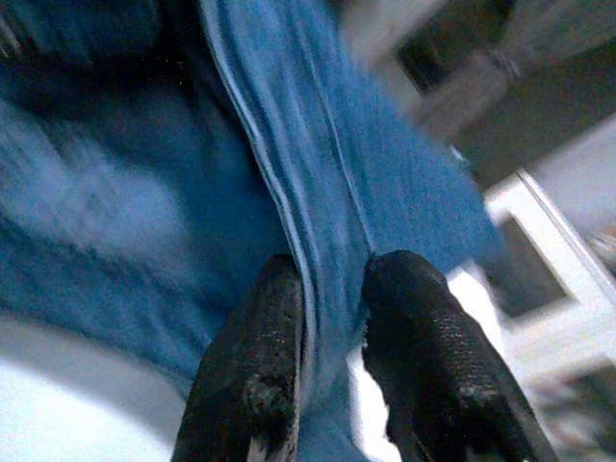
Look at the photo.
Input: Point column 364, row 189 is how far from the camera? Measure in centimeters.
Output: Depth: 11.0cm.
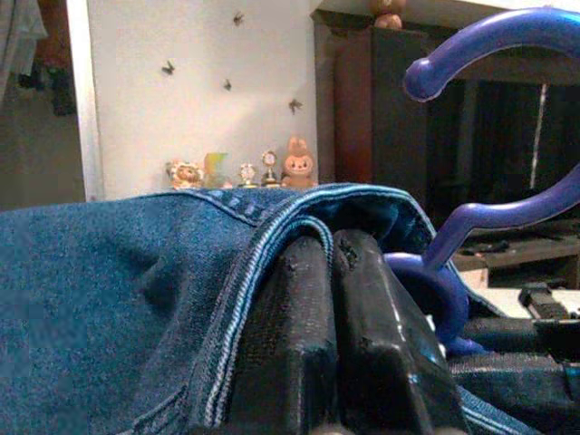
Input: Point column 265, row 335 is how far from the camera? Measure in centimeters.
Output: Depth: 6.0cm.
